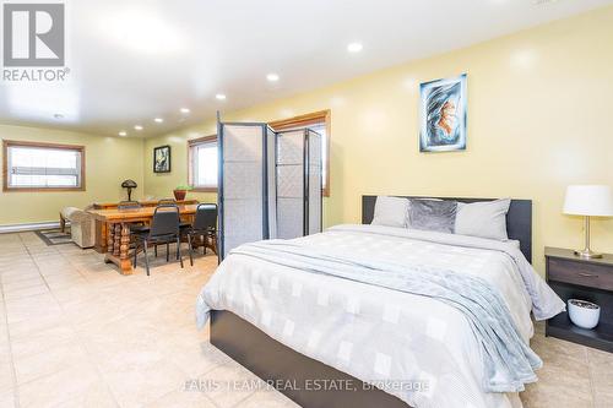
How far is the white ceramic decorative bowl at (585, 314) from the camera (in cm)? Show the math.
Opposite edges: (567, 310), (600, 310)
Real span ≈ 25.6 cm
Span in the image = 600 − 567 = 33 px
Focal length ≈ 290 px
Distance = focal length × real span / span in the image = 290 × 25.6 / 33 = 225.0 cm
